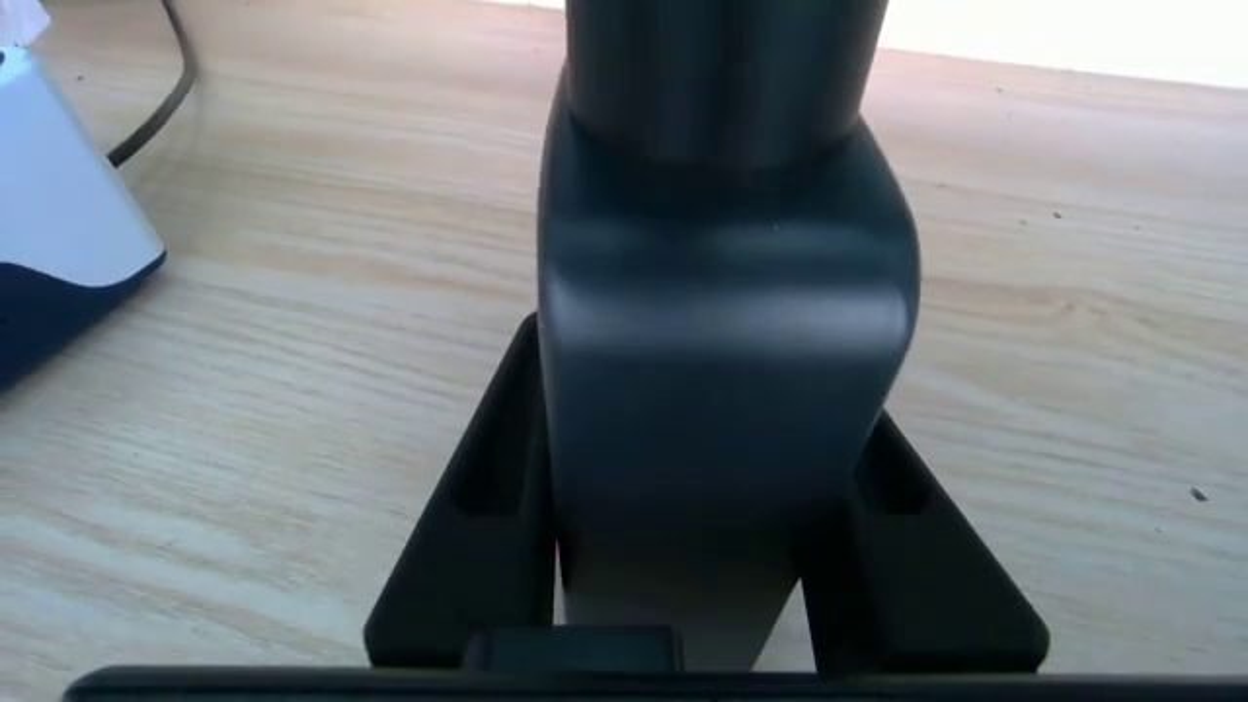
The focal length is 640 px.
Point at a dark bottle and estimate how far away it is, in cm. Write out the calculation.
Pixel: (730, 244)
Opposite edges: (541, 334), (911, 334)
Span in the image = 911 - 541 = 370 px
Actual span ≈ 3.5 cm
Depth = focal length * actual span / span in the image = 640 * 3.5 / 370 = 6.1 cm
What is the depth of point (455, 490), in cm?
8.3
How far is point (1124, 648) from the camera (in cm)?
13.8
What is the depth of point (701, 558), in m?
0.087
